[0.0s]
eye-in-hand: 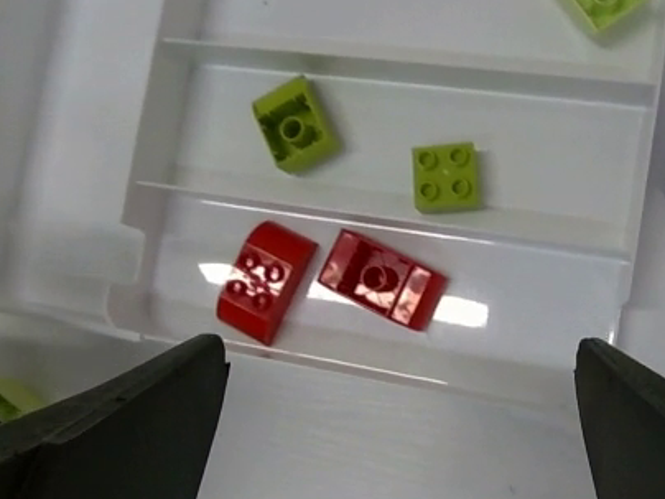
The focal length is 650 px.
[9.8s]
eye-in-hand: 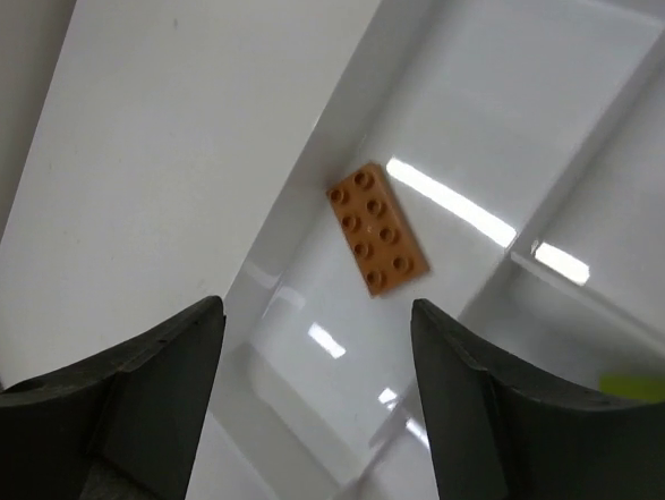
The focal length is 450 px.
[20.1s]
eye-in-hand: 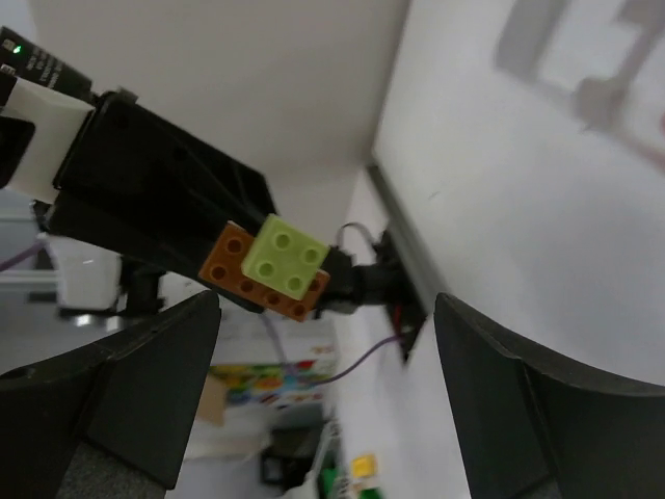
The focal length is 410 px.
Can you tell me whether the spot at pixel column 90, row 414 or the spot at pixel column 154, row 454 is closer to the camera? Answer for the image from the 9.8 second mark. spot at pixel column 90, row 414
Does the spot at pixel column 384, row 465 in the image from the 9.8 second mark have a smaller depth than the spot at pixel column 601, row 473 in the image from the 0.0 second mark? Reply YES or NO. NO.
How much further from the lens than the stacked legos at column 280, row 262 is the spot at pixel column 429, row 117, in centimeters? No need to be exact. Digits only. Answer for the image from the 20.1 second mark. 36
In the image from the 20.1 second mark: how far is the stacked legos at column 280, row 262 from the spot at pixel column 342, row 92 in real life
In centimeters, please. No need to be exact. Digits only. 58
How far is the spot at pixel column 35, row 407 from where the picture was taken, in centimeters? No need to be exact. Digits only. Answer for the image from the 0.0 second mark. 40
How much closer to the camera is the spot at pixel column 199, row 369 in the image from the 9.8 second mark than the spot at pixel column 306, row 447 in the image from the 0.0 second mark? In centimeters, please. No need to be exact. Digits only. 23
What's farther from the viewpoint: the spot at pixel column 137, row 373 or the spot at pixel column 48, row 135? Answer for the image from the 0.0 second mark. spot at pixel column 48, row 135
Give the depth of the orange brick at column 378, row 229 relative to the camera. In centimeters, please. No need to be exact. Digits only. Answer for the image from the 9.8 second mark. 22
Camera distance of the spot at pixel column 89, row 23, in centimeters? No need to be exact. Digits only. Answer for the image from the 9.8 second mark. 39
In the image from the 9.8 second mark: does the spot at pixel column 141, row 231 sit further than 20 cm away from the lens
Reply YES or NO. YES.
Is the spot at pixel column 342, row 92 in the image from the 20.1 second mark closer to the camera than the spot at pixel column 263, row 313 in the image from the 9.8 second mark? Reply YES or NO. NO.
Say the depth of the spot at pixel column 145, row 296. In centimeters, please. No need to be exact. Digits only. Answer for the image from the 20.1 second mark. 53
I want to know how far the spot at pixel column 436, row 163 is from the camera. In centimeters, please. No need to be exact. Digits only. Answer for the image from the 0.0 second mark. 32
